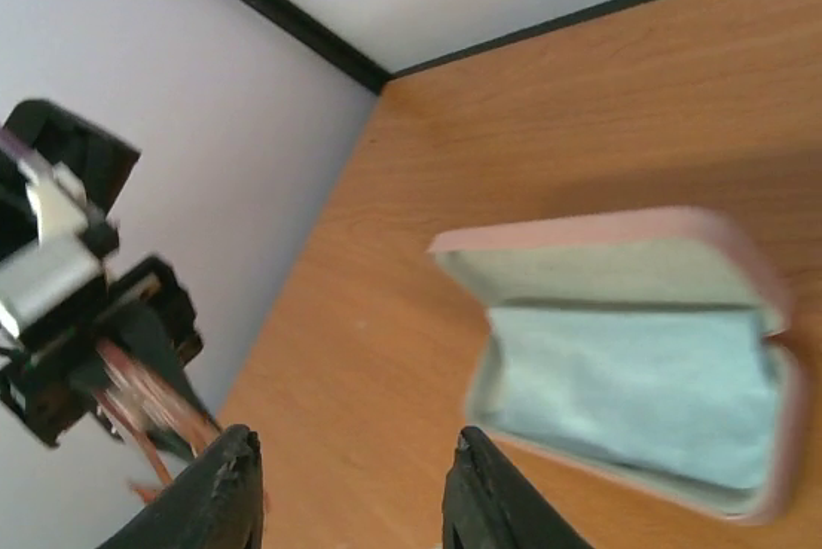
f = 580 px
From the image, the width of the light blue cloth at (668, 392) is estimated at 6.8 cm.
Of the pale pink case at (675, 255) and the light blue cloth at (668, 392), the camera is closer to the pale pink case.
